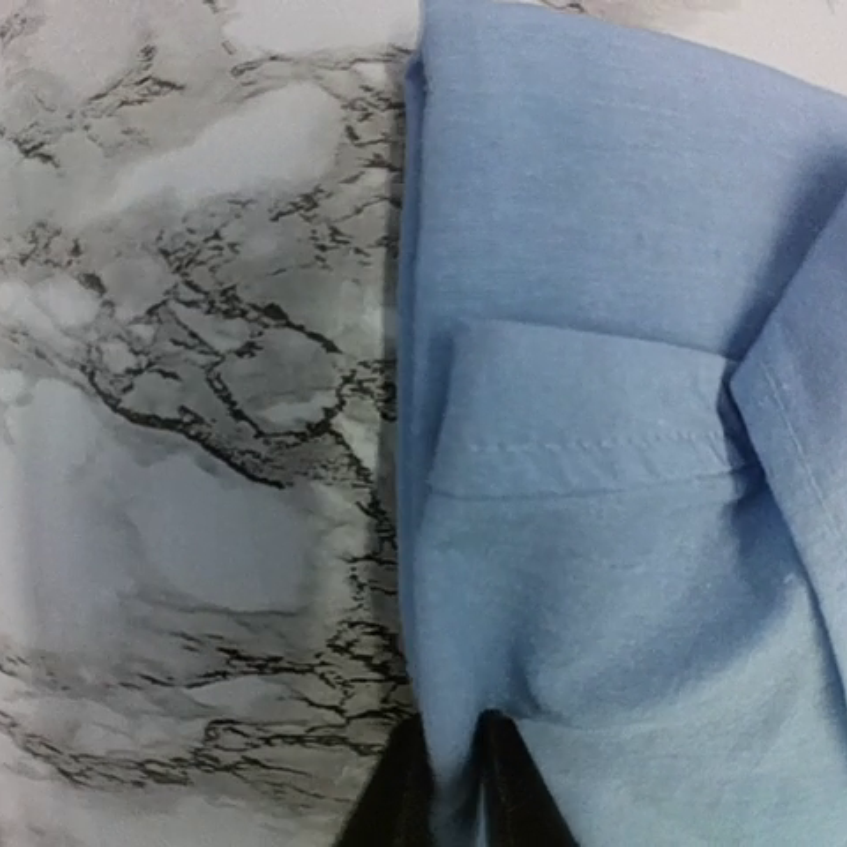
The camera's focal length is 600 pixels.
Question: How far is the cloth @ (701, 304) laterally from where the fingertips are? Answer in m. Roughly is fine.
Answer: right 0.04

Question: Tell me whether the hand should shift up or down, as the wrist camera sees it, to point at the cloth @ (701, 304).
Answer: up

Question: If the end effector travels 0.05 metres straight along where it's pointed, does it stop short of the cloth @ (701, 304)?
Answer: no

